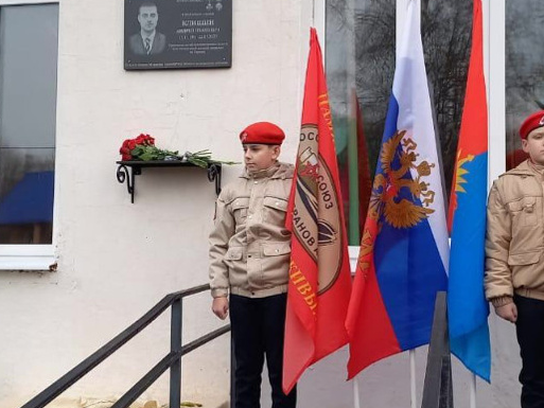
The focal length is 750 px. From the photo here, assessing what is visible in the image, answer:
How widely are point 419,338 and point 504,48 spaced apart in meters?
1.62

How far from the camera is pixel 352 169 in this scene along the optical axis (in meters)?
3.93

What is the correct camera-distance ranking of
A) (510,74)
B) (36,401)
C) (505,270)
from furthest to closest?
1. (510,74)
2. (505,270)
3. (36,401)

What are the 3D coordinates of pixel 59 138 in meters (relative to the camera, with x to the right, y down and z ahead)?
(-1.14, -0.36, 4.09)

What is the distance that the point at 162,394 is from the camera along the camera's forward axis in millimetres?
3893

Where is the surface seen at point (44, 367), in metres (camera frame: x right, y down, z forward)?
(-1.21, 0.87, 4.10)

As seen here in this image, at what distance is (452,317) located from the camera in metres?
2.95

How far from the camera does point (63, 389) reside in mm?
2256

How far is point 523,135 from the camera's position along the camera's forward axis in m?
3.02

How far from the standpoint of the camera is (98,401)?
12.5ft

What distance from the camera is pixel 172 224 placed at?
12.9 feet

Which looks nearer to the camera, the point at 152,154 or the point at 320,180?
the point at 320,180

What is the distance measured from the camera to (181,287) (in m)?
3.90

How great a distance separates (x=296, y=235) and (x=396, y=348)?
0.63 metres

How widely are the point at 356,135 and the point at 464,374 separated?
1.33 metres

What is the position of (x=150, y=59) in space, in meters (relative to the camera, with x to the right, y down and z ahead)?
(-0.64, -0.76, 3.95)

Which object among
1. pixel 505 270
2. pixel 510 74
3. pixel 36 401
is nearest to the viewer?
pixel 36 401

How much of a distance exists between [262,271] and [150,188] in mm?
1078

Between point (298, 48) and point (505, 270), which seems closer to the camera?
point (505, 270)

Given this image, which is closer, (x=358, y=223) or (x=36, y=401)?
(x=36, y=401)

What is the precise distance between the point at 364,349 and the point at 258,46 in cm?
164

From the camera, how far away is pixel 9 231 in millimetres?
4383

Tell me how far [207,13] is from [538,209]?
1990 mm
